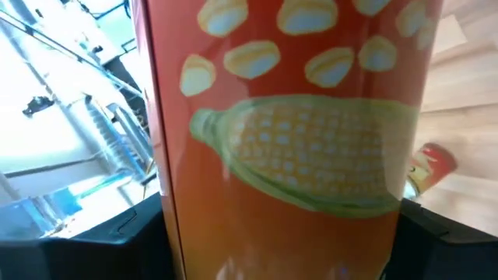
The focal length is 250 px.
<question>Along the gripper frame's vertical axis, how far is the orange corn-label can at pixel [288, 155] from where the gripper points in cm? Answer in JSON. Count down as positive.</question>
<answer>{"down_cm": -3.2}</answer>
